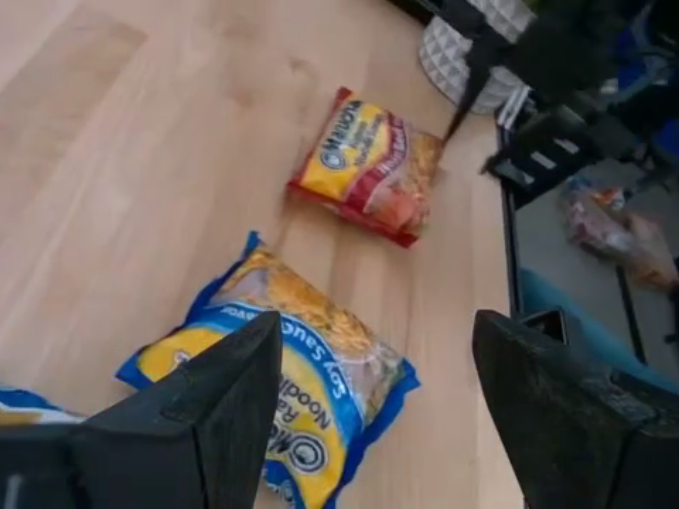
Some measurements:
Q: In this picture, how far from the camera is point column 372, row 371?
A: Around 26.4 centimetres
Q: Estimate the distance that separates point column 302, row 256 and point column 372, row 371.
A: Around 10.3 centimetres
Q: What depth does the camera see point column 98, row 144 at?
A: Around 29.0 centimetres
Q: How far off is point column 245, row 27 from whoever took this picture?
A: Around 41.7 centimetres
